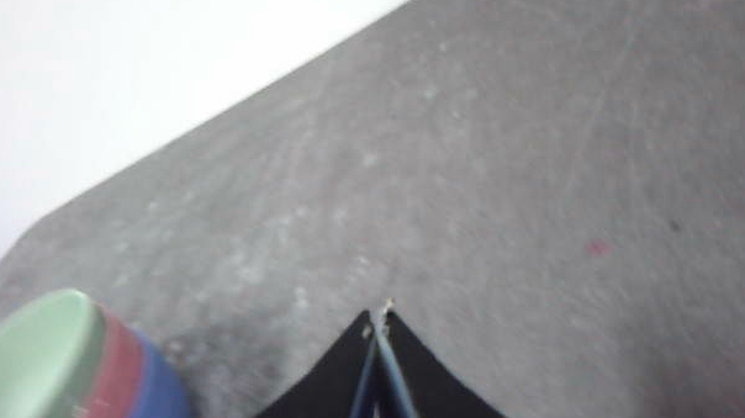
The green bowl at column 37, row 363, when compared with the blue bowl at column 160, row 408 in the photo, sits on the left.
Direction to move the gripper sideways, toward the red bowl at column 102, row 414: left.
